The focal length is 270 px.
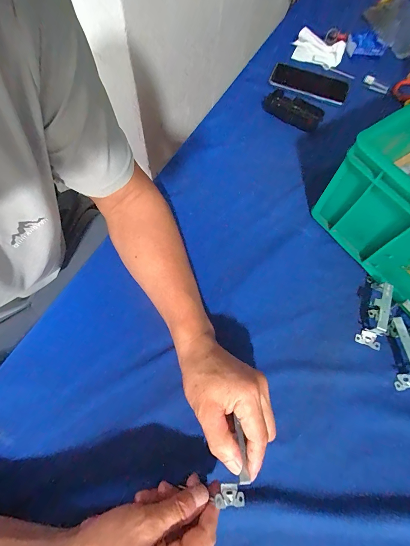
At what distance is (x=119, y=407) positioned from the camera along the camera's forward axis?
0.32 metres

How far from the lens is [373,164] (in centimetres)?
30.3

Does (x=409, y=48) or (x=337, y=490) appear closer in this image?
(x=337, y=490)

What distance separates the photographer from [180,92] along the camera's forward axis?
87.0 cm

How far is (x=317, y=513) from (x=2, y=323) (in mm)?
495

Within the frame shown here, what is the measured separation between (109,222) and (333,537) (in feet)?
1.42

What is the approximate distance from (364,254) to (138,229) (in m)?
0.33

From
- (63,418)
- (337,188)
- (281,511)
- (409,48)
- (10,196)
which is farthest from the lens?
(409,48)

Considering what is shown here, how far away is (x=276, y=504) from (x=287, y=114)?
24.33 inches

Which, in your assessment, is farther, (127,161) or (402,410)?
(402,410)

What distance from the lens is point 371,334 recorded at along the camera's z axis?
1.190 ft

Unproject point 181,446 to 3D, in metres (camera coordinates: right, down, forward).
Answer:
(-0.027, 0.197, 0.302)

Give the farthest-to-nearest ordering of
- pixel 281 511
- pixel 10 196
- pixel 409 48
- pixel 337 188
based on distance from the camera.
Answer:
pixel 409 48
pixel 337 188
pixel 281 511
pixel 10 196

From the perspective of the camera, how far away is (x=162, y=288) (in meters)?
0.32

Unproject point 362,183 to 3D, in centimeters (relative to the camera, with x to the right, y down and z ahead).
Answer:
(19.7, -11.2, 33.6)

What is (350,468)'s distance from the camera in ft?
1.00

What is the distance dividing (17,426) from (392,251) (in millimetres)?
512

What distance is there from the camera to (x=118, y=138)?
280 millimetres

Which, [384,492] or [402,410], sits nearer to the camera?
[384,492]

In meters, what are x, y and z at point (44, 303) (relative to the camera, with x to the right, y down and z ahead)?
(-0.281, 0.053, 0.467)

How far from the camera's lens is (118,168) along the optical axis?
296 millimetres

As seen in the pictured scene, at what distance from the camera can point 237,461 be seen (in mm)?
245

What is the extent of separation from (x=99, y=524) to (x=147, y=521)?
4.1cm
